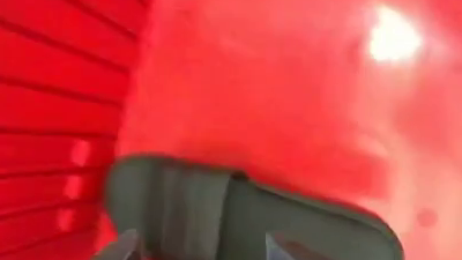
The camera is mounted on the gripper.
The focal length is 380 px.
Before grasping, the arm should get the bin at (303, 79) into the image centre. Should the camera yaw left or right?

right

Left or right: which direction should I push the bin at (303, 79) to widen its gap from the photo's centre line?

right

